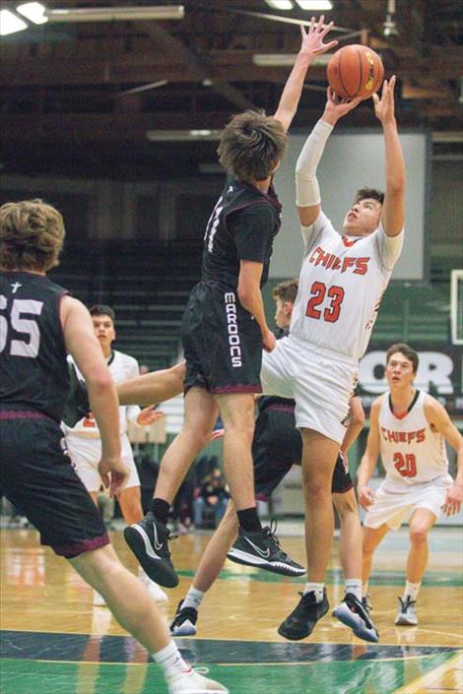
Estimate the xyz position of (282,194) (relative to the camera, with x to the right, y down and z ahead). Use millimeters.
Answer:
(711, -2141, 17906)

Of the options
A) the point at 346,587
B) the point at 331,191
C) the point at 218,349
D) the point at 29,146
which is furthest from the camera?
the point at 29,146

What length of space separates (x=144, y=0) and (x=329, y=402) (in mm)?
10140

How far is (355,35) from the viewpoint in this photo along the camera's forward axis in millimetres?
15883

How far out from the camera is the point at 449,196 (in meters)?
23.0

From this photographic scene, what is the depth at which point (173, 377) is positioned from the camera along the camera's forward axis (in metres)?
6.34

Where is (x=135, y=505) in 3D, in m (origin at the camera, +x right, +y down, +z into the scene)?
(-0.75, 1.24, 9.99)

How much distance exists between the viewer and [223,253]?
19.7 ft

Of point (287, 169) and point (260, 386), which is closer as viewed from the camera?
point (260, 386)

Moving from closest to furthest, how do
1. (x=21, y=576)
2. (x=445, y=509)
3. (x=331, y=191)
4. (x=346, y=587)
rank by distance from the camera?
(x=346, y=587)
(x=445, y=509)
(x=21, y=576)
(x=331, y=191)

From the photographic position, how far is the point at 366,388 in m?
19.6

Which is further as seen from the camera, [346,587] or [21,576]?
[21,576]

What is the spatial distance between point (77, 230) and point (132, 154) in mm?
2234

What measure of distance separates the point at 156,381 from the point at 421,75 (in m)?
11.9

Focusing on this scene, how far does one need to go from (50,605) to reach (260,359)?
463 cm

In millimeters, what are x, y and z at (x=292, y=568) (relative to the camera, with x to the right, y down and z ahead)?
(280, 1026, 5910)

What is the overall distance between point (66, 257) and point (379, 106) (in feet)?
69.3

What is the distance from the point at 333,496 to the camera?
7.71m

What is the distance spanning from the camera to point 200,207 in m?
27.2

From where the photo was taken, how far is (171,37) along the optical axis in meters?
16.8

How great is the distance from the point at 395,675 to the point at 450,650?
1065 mm

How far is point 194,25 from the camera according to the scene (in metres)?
17.5

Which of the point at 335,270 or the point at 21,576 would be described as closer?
the point at 335,270
